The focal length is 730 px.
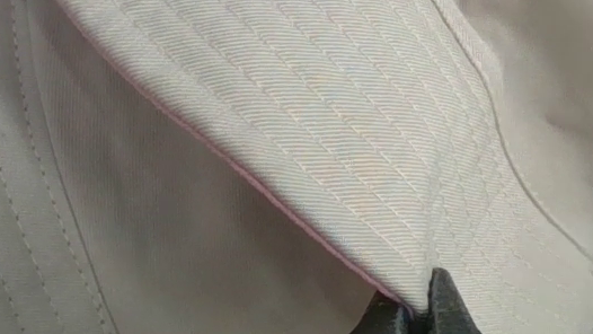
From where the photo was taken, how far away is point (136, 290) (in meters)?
0.18

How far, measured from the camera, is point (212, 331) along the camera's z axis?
179 mm

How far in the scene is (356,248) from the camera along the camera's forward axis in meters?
0.13

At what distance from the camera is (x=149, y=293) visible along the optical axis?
183 millimetres

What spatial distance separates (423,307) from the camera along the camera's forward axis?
0.400 feet
